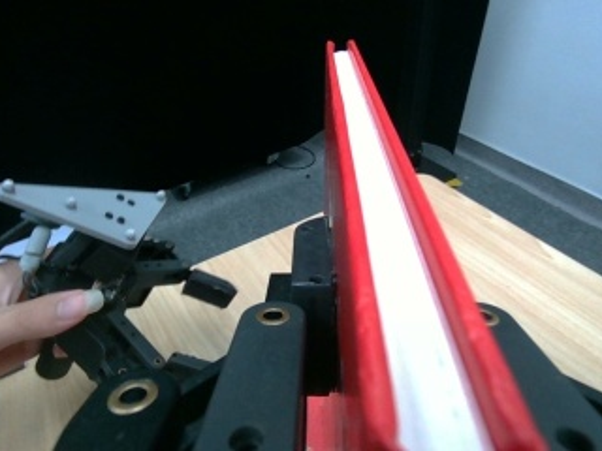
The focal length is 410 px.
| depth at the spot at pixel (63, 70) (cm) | 106.1 |
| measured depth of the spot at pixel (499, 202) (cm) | 149.6 |
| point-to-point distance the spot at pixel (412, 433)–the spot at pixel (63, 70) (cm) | 126.4 |
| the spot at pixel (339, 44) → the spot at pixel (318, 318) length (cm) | 157.3 |
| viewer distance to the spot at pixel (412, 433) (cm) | 4.2 |
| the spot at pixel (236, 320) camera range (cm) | 39.5 |
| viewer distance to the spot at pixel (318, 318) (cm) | 8.3 |
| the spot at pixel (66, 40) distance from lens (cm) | 102.7 |
